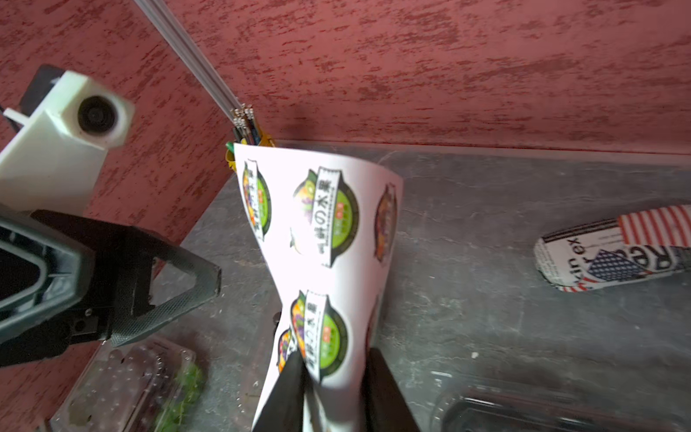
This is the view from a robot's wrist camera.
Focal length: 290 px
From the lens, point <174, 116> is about 66.9 cm away.
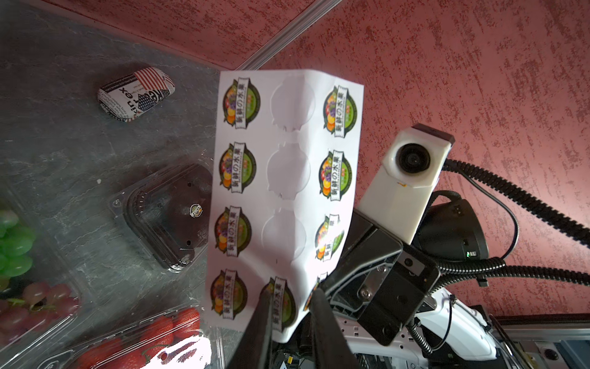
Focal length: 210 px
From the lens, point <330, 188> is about 9.0 cm away.
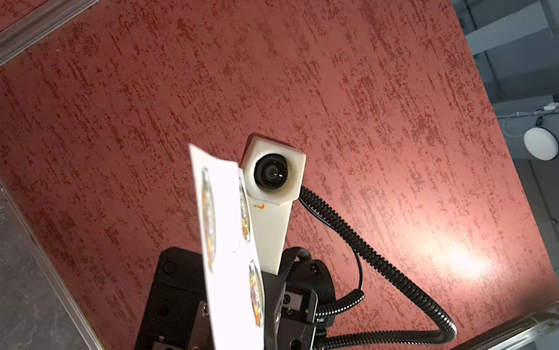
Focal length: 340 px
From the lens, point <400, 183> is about 77.3 cm away.
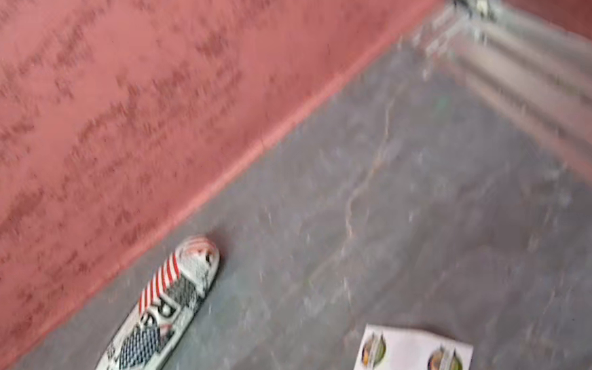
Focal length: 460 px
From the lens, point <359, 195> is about 38.8 cm away.
